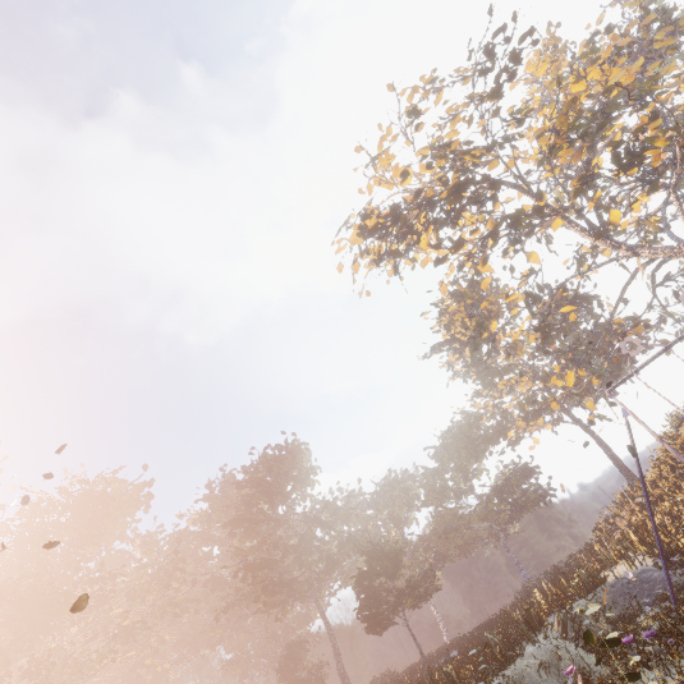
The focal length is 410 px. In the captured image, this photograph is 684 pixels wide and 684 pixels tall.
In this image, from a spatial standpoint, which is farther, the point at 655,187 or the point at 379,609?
the point at 379,609

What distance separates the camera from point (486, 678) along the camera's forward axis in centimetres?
1371

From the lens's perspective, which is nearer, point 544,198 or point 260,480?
point 544,198

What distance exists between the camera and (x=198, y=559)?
230 feet

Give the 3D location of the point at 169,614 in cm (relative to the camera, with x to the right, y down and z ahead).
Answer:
(-2054, 3216, 4930)

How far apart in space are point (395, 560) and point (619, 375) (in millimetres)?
33277

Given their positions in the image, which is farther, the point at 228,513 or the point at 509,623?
the point at 228,513

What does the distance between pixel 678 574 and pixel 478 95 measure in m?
23.0

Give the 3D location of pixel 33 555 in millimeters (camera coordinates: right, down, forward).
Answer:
(-32540, 22416, 43071)

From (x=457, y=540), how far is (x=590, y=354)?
25.2 m

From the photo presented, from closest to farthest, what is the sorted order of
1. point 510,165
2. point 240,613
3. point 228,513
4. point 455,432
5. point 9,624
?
point 510,165 → point 9,624 → point 455,432 → point 240,613 → point 228,513

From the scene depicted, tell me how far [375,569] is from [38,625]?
3122cm

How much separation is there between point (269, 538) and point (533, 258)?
43.2 metres

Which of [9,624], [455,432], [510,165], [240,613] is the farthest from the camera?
[240,613]

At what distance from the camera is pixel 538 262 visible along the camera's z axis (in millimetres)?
27678

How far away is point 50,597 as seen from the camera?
39.6m

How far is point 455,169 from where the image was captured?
81.2 ft

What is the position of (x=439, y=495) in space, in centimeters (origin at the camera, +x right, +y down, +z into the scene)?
(1231, 1945, 5362)

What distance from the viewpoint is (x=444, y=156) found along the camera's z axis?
2340cm

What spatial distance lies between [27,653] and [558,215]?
59483mm

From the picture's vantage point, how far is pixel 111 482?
184ft

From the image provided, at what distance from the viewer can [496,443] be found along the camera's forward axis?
48.5m

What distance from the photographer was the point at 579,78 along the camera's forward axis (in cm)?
2701
